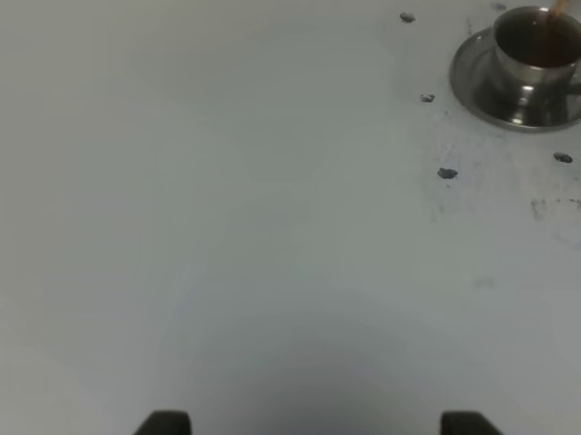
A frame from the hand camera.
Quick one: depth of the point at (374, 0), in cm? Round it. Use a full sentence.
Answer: Seen from the camera, the point at (374, 0) lies at a depth of 57 cm.
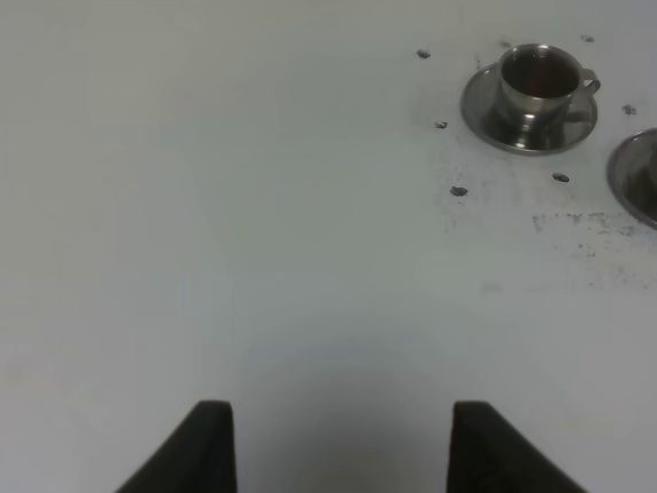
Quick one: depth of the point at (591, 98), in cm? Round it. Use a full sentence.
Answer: Seen from the camera, the point at (591, 98) lies at a depth of 52 cm.
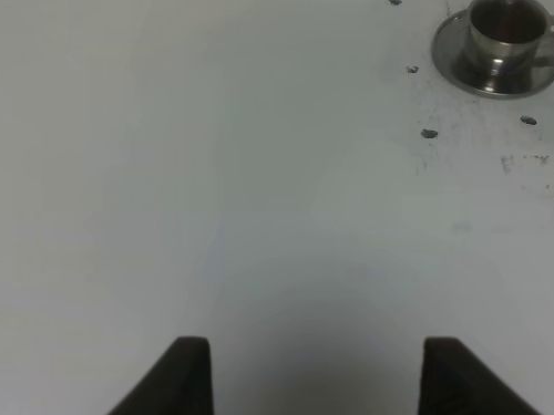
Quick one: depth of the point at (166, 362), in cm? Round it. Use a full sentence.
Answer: Seen from the camera, the point at (166, 362) lies at a depth of 11 cm.
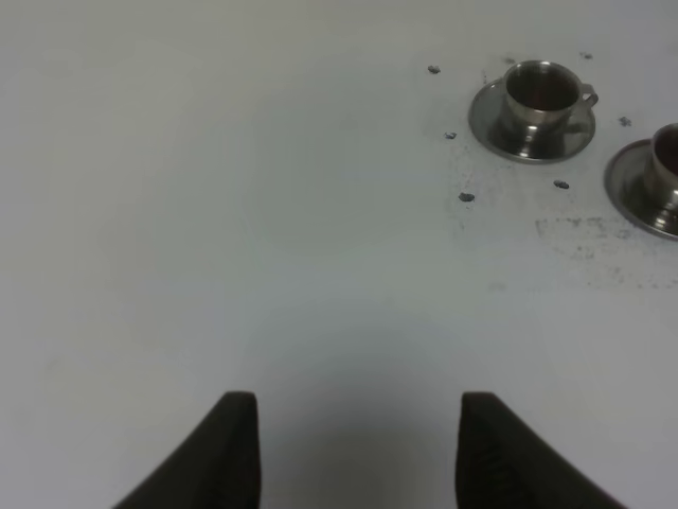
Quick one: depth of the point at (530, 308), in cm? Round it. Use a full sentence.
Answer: Seen from the camera, the point at (530, 308) lies at a depth of 42 cm.
